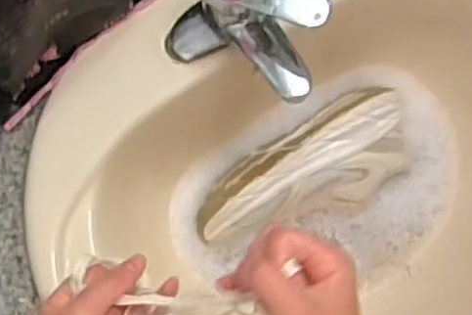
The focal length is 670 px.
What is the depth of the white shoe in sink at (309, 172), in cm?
68.0
